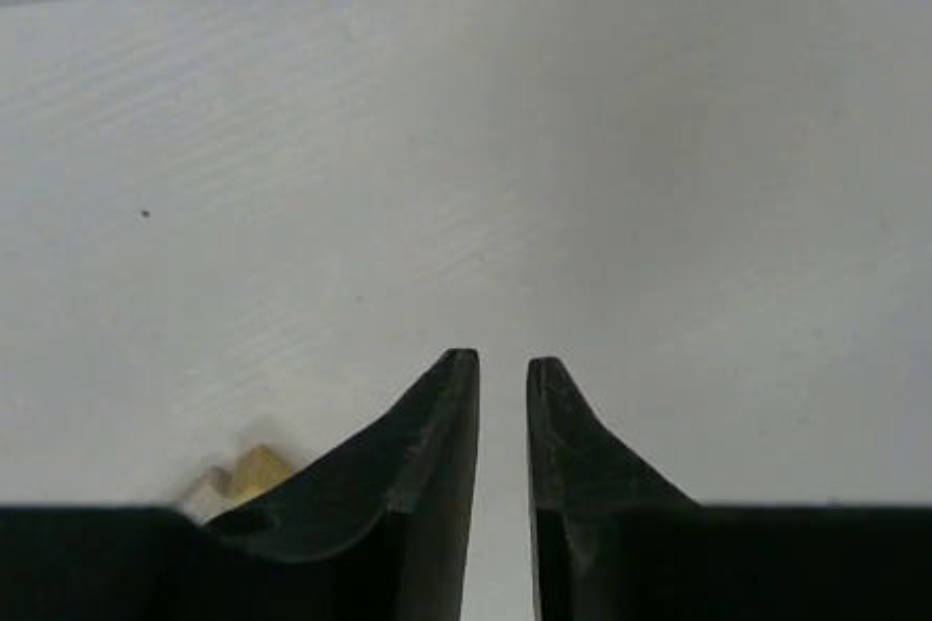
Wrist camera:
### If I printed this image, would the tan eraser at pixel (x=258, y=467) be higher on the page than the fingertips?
no

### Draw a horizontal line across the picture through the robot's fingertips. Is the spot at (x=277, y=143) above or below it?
above

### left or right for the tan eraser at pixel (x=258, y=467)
left

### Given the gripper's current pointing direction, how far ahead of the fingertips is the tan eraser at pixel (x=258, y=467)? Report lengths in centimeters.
4.4

